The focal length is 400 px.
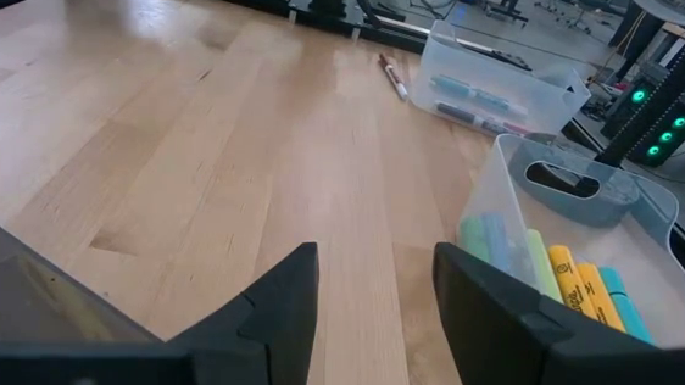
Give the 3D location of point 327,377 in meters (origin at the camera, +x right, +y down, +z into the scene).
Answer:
(-0.008, 0.097, 0.205)

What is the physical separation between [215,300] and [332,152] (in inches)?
7.66

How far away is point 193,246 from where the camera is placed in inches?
9.54

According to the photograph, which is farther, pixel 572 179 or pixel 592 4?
pixel 592 4

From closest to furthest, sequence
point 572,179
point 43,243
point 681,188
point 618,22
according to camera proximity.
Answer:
point 43,243, point 572,179, point 681,188, point 618,22

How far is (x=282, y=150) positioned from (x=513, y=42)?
136.94 inches

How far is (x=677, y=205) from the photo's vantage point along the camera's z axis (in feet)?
1.27

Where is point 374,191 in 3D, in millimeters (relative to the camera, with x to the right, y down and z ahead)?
(28, 0, 347)

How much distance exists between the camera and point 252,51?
50.2cm

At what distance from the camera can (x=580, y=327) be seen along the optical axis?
0.06 meters

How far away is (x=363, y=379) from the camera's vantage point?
0.21 m

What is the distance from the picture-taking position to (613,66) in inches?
128.86

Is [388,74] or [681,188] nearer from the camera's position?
[388,74]

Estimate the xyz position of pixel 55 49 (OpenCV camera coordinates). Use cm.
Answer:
(-27.6, -13.8, 36.7)

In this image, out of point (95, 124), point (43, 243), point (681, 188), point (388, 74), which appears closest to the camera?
point (43, 243)

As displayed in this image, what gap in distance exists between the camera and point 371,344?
0.749 ft

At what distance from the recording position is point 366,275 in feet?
0.88

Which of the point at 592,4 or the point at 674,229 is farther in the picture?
the point at 592,4

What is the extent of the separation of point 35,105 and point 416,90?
394mm

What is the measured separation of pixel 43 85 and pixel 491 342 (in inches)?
15.33

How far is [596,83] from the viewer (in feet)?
10.97

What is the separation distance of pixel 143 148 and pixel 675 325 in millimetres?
453

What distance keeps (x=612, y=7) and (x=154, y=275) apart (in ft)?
14.71
